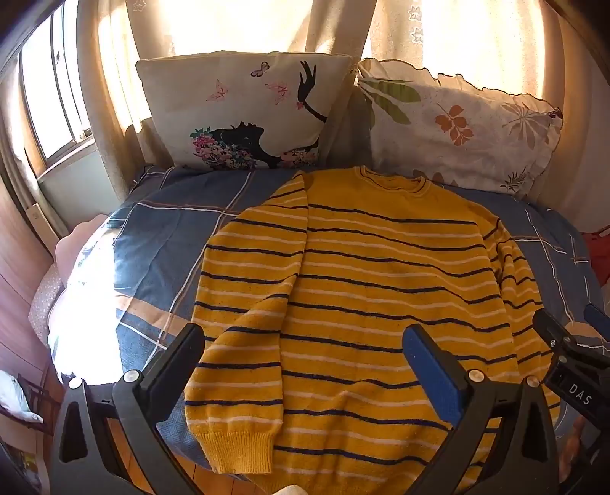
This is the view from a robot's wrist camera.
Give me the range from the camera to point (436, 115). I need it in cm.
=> Depth: 30.5 cm.
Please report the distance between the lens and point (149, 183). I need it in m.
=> About 0.460 m.
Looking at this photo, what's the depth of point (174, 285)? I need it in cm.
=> Its depth is about 28.7 cm.
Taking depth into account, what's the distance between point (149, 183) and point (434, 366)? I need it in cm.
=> They're about 61.6 cm apart.
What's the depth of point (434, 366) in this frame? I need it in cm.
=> About 7.4 cm.
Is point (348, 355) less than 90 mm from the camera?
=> Nope
